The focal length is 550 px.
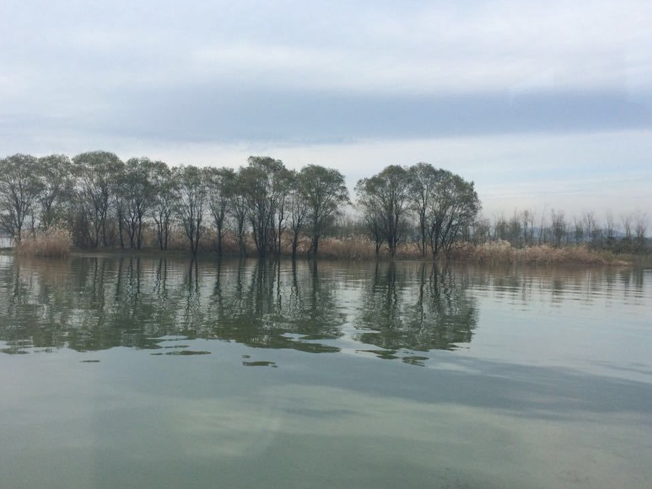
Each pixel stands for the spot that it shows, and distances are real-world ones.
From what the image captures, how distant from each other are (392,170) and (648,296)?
32.8 meters

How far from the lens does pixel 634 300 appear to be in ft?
47.9

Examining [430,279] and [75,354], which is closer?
[75,354]

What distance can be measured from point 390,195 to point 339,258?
24.6 feet

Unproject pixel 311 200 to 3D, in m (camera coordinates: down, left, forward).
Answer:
(-3.81, 1.31, 47.58)

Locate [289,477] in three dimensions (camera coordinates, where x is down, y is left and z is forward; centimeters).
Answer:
(144, 23, 340)

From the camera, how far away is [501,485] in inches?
135

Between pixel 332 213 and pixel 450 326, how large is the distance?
1522 inches

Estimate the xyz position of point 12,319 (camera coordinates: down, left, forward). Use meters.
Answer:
(1.18, 4.91, 8.39)

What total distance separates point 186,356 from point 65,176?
46.7 m

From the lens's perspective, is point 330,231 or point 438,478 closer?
point 438,478

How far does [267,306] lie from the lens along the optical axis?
37.0 ft

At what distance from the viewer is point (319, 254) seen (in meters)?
48.0

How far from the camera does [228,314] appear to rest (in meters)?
9.78

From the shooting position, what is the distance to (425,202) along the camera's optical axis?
4814 cm

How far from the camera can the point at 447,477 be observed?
351 centimetres

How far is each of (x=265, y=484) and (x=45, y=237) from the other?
3144 cm

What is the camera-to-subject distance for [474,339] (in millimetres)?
8133

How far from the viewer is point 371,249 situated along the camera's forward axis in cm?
4589

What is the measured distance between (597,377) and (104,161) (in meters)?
47.3

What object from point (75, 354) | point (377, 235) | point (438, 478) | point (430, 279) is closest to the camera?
point (438, 478)

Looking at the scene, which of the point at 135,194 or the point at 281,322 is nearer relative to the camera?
the point at 281,322

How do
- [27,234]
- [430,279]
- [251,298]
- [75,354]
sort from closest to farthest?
[75,354]
[251,298]
[430,279]
[27,234]
